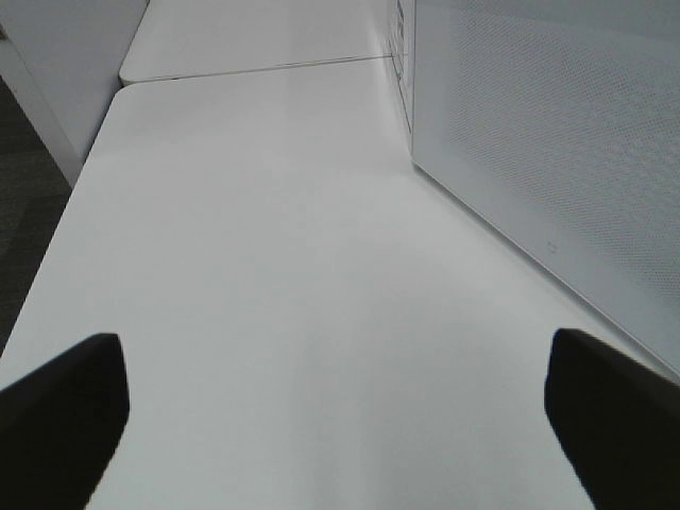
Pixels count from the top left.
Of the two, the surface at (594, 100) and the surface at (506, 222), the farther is the surface at (506, 222).
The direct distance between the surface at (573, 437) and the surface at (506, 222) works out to 14 in.
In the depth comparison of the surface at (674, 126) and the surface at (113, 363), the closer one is the surface at (113, 363).
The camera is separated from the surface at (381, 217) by 20 in.
